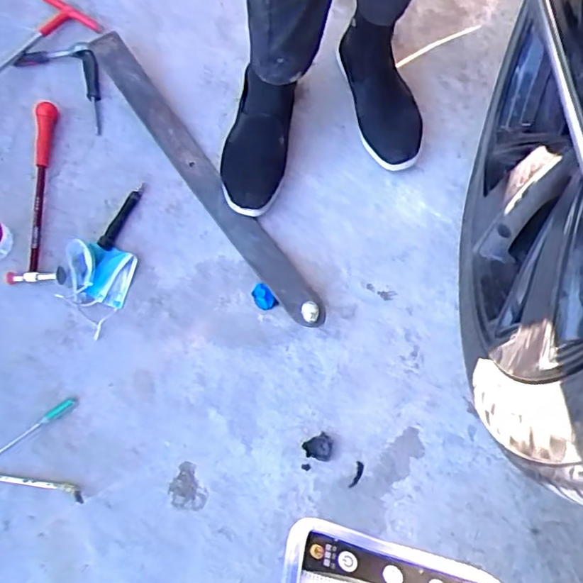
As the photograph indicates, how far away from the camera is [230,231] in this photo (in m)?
0.794

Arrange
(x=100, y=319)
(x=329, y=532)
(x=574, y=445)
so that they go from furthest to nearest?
(x=100, y=319), (x=329, y=532), (x=574, y=445)

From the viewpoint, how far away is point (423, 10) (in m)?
0.899

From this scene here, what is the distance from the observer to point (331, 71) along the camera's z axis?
861 millimetres

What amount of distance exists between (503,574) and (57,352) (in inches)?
26.67

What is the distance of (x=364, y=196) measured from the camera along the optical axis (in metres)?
0.813

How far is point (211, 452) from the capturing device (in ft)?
2.379

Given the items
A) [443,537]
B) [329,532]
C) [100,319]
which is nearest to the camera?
[329,532]

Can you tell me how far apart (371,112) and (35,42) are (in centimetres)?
57.9

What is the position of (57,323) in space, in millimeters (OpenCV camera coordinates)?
(-342, 47, 778)

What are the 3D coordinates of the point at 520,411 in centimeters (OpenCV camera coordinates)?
(18.9, 9.9, 44.2)

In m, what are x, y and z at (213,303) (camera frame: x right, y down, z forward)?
(-0.112, 0.017, 0.768)

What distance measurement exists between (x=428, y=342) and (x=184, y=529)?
16.41 inches

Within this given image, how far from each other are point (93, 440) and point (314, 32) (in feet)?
2.073

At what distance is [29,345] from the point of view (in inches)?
30.23

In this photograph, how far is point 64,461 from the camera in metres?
0.735

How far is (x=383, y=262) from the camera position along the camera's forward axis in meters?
0.788

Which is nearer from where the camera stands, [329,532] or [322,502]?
[329,532]

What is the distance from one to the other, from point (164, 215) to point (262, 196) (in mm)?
155

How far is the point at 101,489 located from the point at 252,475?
0.207 metres

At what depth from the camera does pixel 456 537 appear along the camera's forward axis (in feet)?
2.280

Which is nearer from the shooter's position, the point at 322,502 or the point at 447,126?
the point at 322,502
